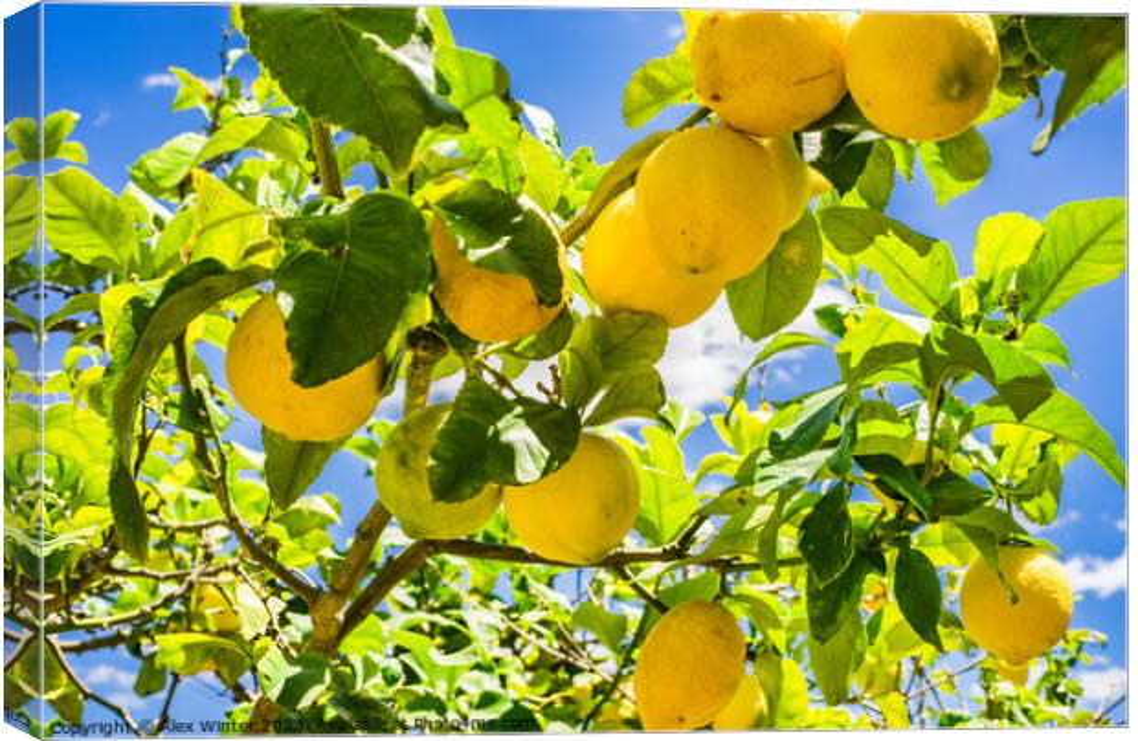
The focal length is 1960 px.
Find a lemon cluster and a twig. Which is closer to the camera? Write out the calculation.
Lemon cluster: pixel (843, 59), depth ≈ 87.1 cm
Twig: pixel (223, 494), depth ≈ 111.1 cm
Comparison: 87.1 < 111.1
Answer: lemon cluster
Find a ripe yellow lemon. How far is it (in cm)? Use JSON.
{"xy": [769, 68], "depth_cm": 85.0}
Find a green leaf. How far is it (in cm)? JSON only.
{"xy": [158, 336], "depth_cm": 87.6}
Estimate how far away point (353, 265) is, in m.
0.80
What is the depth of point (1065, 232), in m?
1.05
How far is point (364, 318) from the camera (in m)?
0.79
